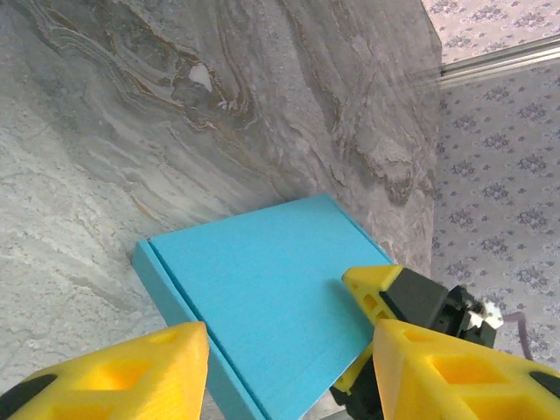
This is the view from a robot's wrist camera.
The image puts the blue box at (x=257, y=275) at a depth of 23.0 cm.
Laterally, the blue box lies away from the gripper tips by 2.1 cm left.
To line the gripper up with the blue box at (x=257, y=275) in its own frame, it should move 2.1 cm left and 6.6 cm down.
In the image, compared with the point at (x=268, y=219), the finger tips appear lower.
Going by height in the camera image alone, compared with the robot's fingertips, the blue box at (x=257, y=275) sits higher.
